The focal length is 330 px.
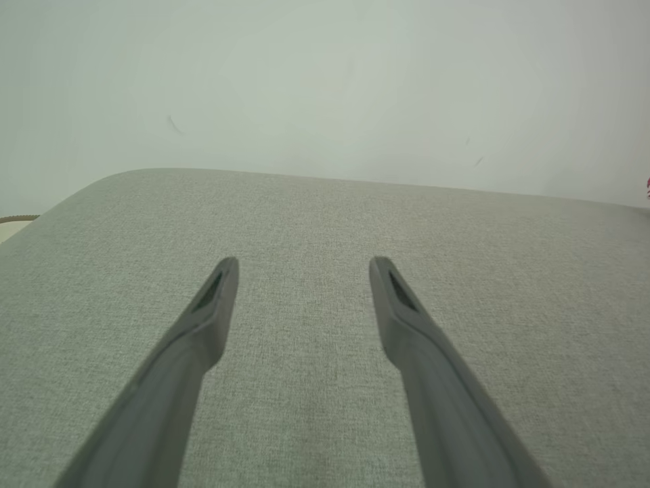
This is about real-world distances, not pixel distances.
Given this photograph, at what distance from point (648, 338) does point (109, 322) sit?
1.216 feet

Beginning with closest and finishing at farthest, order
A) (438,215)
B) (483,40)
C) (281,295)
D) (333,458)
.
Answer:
(333,458)
(281,295)
(438,215)
(483,40)

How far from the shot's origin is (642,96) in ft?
1.850

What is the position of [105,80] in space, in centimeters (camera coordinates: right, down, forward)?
(-37.2, -27.8, 51.4)

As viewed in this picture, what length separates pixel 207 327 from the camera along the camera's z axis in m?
0.078

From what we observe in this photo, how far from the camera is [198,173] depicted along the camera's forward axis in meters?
0.438

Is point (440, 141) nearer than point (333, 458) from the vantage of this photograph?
No

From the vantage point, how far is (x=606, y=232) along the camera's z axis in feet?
1.233

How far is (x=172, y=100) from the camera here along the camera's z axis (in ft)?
1.757

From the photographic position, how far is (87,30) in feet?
1.566

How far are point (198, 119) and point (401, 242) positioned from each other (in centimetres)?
43.8

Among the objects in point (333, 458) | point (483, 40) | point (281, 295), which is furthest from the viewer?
point (483, 40)

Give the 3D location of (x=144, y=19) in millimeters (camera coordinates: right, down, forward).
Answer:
(-284, -353, 477)

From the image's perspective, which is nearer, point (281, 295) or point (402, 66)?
point (281, 295)

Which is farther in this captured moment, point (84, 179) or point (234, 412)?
point (84, 179)

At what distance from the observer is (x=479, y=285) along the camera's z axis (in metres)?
0.265

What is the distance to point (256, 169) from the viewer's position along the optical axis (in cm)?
59.8

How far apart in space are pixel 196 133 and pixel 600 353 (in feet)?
1.953

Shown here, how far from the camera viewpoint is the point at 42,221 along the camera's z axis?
0.313 metres

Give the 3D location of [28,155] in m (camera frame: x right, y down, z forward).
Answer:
(-0.568, -0.169, 0.567)

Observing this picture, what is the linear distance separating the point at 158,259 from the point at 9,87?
57.0 centimetres

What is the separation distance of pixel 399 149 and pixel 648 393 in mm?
470

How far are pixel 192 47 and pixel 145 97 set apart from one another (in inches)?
4.69
